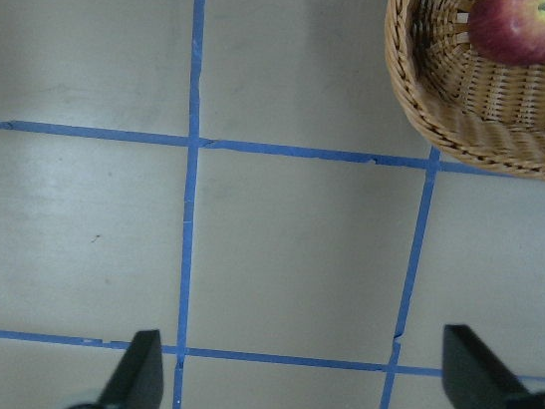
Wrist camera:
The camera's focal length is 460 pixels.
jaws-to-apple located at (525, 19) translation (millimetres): right by 184, up by 150 and forward by 206
